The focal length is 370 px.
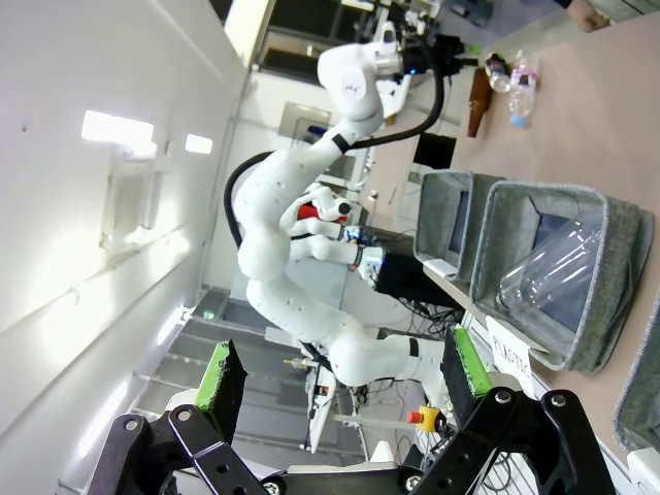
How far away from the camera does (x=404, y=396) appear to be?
9.957ft

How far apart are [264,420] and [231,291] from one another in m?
2.58

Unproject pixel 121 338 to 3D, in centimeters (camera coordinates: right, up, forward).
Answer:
(-188.0, -75.7, 296.7)

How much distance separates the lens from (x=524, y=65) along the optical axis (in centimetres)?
63.8

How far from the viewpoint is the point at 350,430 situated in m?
3.56

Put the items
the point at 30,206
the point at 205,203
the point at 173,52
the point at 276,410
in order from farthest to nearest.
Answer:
the point at 205,203 → the point at 276,410 → the point at 173,52 → the point at 30,206

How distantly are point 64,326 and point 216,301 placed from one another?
11.421ft

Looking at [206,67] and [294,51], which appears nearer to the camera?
[206,67]

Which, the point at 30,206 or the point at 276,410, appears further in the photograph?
the point at 276,410

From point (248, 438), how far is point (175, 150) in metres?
2.89

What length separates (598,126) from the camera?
464 mm

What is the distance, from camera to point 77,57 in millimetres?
1566

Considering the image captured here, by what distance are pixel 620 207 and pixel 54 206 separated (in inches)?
94.07

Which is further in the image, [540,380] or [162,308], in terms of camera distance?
[162,308]

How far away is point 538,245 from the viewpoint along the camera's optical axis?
580 millimetres

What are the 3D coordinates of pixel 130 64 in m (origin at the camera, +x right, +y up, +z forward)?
(-1.413, 1.342, 2.159)

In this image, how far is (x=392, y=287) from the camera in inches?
75.71

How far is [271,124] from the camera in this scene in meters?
5.35

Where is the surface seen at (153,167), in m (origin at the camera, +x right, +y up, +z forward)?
(-1.587, 0.777, 3.056)

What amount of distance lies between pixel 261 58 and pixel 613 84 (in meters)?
5.63

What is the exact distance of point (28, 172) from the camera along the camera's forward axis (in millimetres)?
1453

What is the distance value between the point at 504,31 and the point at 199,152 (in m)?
3.49

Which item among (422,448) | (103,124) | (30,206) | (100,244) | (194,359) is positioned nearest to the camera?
(422,448)
